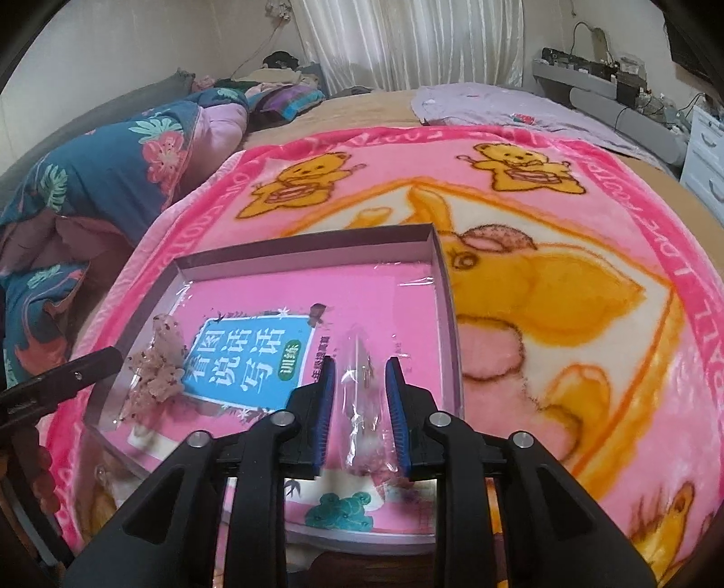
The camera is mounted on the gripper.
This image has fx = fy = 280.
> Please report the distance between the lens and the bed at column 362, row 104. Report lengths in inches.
Close to 38 in.
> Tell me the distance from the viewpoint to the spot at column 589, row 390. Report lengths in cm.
Roughly 13 cm.
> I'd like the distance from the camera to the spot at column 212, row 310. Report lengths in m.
It's 0.26 m away.
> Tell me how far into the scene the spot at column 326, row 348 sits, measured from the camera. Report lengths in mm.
199 mm, roughly.
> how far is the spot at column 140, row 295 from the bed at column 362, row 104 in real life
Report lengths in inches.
Estimated: 43 in.
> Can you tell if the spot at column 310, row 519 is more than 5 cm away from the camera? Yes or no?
yes
